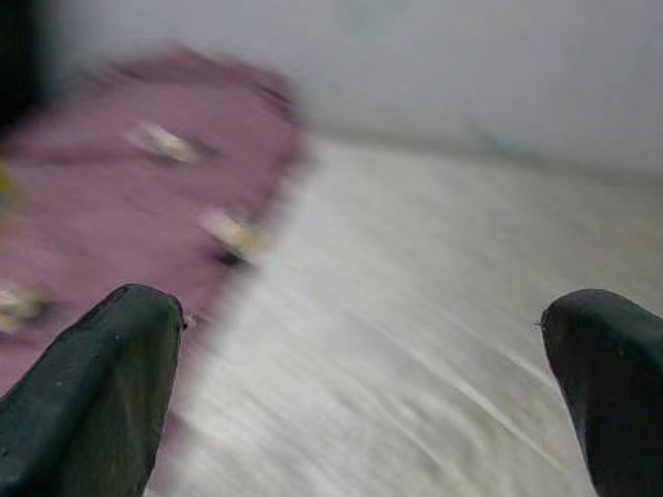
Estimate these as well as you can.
ok so the spot at pixel (223, 229) and the spot at pixel (324, 372), which one is further away from the camera in this shot

The spot at pixel (223, 229), by depth.

Please tell me whether the spot at pixel (491, 443) or the spot at pixel (648, 477) is farther from the camera.

The spot at pixel (491, 443), I'd say.

What's the 3D distance the spot at pixel (485, 453) to the spot at pixel (455, 388)? Report lengths in mm.

Approximately 90 mm.

Guess how far the spot at pixel (485, 453) is from the lens. Report lengths in mm.

Depth: 550 mm.

is the spot at pixel (455, 388) more distant from the lens than the spot at pixel (337, 467)
Write 1 for yes and 0 for no.

1

Give the 3D distance separating the spot at pixel (324, 372) and the spot at pixel (491, 443). Report lengths in mm.

Approximately 190 mm.

